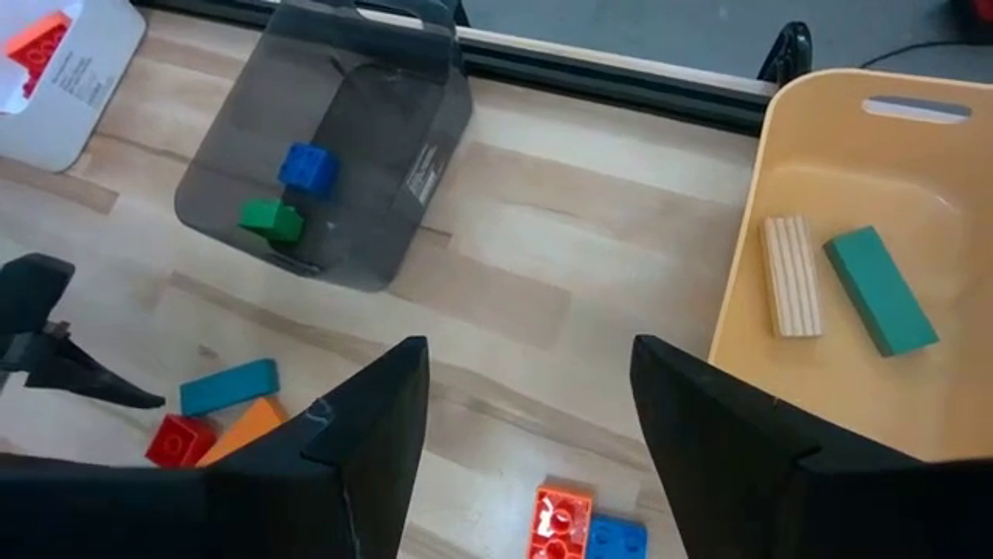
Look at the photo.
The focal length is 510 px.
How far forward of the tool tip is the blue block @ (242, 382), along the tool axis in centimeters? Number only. 21.6
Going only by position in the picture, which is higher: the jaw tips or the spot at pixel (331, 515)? The jaw tips.
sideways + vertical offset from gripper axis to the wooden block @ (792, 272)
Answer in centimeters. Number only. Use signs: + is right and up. [16.5, -4.6]
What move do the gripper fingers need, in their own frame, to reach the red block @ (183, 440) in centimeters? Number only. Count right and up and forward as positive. [-23.1, -17.5, 19.4]
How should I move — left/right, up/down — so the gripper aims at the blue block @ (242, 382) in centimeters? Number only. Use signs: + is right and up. [-19.3, -14.2]
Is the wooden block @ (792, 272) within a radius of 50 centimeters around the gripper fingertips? Yes.
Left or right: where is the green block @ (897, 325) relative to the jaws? right
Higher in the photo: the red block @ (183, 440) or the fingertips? The fingertips.
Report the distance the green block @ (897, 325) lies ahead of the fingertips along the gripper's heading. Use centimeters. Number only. 15.5
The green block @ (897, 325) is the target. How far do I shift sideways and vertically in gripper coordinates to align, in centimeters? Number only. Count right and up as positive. [21.3, -6.6]
